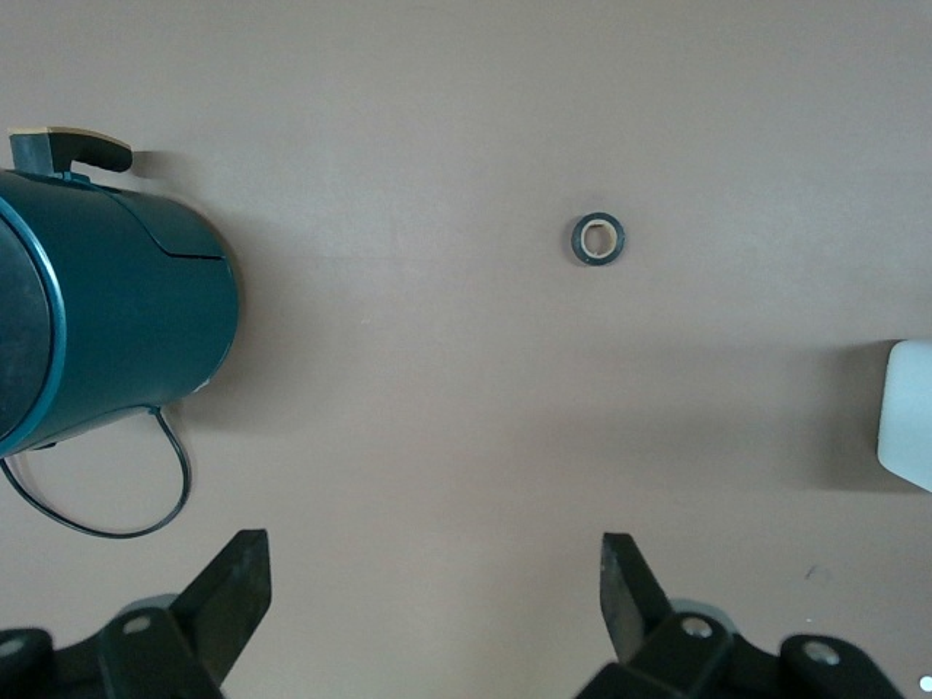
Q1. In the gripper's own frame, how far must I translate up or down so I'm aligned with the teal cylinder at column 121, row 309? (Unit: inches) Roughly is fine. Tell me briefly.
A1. Move 3 inches up.

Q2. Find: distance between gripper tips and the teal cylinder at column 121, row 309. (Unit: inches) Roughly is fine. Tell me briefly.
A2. It measures 14 inches.

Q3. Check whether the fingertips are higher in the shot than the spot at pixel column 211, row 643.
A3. Yes.

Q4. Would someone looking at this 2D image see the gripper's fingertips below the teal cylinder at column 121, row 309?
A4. Yes.

